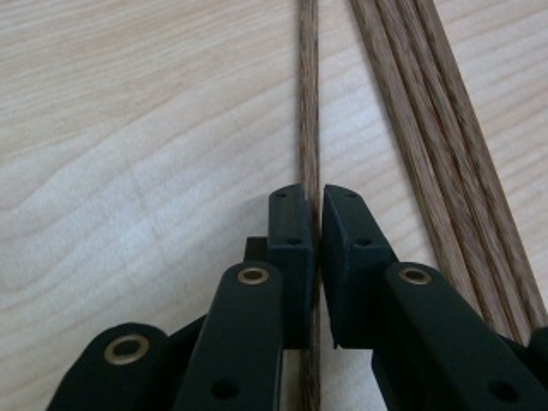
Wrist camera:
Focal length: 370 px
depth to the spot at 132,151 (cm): 11.9
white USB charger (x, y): Not in view.
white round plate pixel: No white round plate visible.
